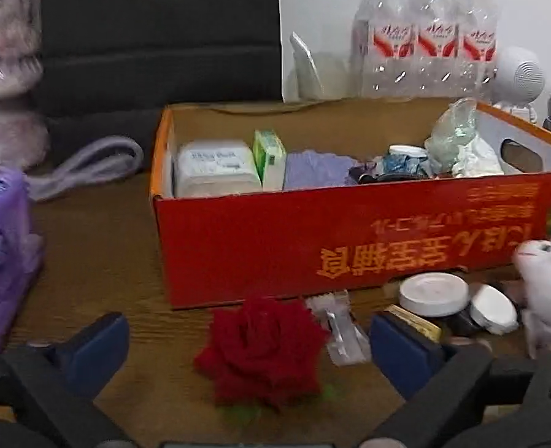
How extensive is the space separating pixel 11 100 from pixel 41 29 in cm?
9.3

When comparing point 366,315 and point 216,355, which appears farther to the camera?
point 366,315

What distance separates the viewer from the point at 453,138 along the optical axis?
419 mm

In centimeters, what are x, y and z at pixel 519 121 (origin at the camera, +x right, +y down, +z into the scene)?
(23.3, -9.4, 38.4)

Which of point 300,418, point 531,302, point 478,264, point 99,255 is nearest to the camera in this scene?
point 300,418

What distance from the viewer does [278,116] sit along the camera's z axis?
44.1 cm

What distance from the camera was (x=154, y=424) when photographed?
0.183 metres

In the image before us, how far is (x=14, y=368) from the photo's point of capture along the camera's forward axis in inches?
3.09

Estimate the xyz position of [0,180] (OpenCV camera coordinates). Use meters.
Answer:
(-0.176, -0.027, 0.256)

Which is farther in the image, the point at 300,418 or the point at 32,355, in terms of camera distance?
the point at 300,418

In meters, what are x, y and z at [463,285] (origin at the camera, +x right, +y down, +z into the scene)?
(0.110, 0.036, 0.252)

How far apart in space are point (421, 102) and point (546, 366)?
1.382ft

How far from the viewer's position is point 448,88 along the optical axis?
0.541m

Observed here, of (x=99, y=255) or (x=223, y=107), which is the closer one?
(x=99, y=255)

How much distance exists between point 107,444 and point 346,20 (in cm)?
57.2

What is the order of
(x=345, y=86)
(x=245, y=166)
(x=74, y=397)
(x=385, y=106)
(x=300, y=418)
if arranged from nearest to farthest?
(x=74, y=397), (x=300, y=418), (x=245, y=166), (x=385, y=106), (x=345, y=86)

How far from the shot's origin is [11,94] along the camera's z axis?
1.414 ft

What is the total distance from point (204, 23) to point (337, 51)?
7.95 inches

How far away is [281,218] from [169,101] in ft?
0.884

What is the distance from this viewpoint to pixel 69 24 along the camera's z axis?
15.82 inches

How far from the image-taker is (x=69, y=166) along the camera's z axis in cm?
41.5

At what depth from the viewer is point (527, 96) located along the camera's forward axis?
53.8cm

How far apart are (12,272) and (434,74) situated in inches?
19.88
